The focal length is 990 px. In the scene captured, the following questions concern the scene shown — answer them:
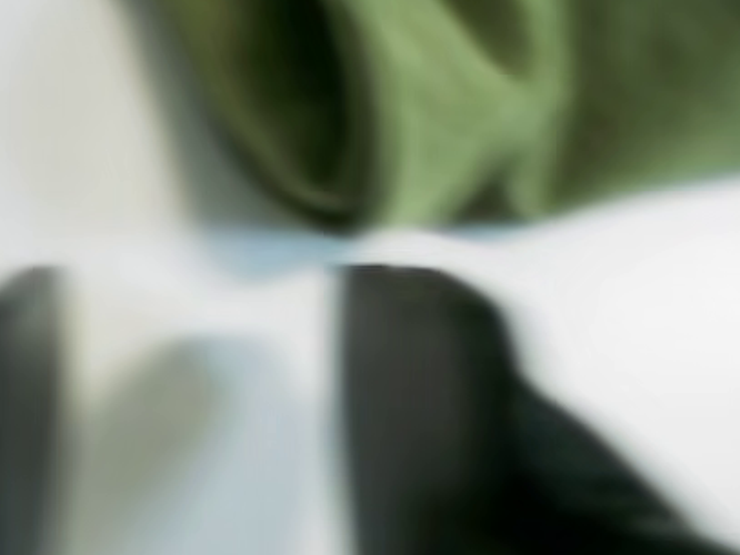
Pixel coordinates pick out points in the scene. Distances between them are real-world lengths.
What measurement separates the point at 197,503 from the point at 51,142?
2.10 inches

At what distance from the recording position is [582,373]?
144 mm

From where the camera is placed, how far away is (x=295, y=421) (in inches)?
5.27

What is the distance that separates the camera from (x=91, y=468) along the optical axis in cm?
12.9

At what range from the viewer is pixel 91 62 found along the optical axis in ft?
0.448

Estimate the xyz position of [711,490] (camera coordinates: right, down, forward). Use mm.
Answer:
(47, 30, 144)

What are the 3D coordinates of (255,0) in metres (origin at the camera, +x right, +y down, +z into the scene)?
(-0.016, -0.038, 0.140)

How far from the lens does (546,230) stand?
0.482 feet

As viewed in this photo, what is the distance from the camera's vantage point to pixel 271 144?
0.447 ft

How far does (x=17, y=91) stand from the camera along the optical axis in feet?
0.442

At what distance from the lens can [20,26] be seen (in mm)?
136

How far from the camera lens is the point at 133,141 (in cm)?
13.6

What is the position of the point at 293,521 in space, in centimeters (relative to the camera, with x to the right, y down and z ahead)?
(-1.1, 3.3, 13.2)
